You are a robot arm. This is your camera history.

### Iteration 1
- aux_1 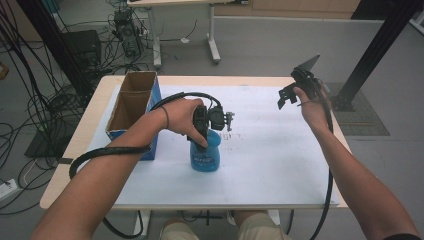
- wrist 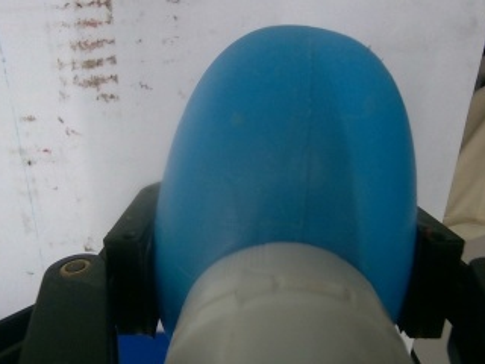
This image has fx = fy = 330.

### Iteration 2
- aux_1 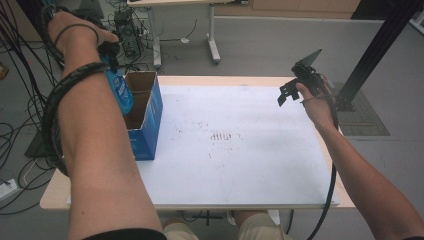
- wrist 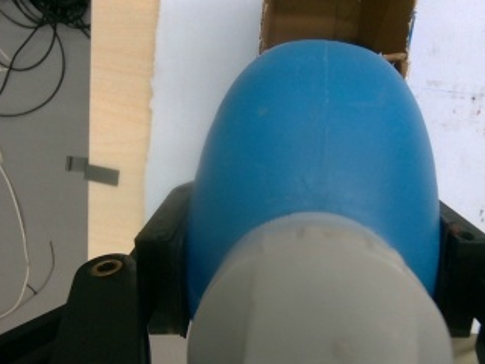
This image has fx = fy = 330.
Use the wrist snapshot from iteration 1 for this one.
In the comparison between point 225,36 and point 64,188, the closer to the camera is point 225,36.
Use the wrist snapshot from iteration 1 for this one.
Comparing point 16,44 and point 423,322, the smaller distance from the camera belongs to point 423,322.
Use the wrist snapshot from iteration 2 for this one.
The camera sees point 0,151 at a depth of 116 cm.
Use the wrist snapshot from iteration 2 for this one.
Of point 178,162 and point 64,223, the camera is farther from point 64,223.
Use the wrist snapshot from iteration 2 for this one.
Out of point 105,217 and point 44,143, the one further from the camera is point 44,143.
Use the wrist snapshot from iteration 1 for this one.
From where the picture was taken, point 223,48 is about 20 cm away.
